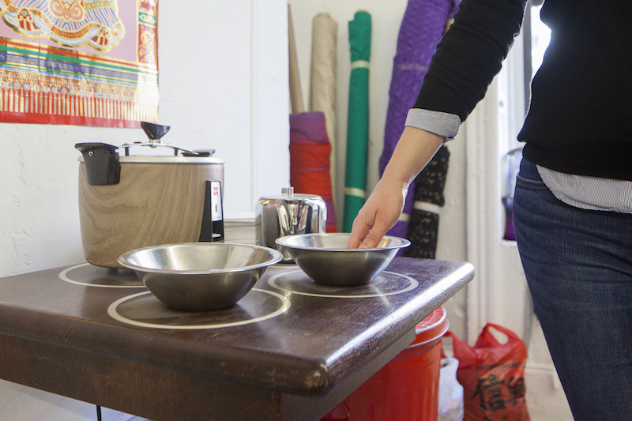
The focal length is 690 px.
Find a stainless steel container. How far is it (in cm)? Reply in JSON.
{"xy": [288, 218], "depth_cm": 139.3}
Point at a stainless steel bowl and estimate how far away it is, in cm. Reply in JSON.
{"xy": [201, 272], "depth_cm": 98.8}
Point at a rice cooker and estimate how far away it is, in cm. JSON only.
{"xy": [146, 197], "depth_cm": 122.5}
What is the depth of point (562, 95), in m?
1.055
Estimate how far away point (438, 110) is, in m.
1.148
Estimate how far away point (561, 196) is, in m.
1.055
